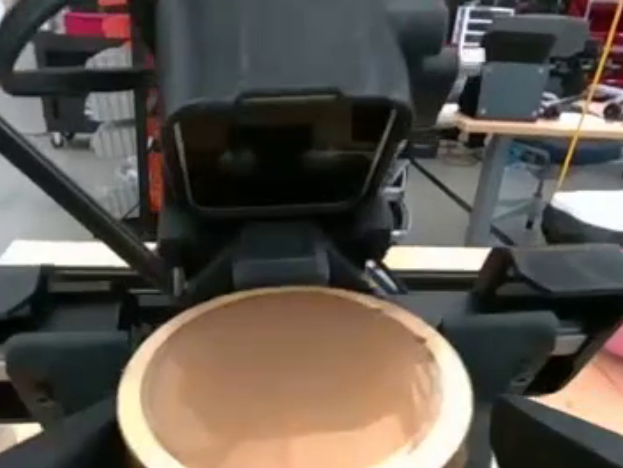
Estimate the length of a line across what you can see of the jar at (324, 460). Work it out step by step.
True span ≈ 4.9 cm
Opposite edges: (131, 460), (465, 460)
Apparent span = 465 - 131 = 334 px
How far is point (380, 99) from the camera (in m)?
0.105
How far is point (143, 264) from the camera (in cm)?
54.5
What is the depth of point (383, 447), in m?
0.105
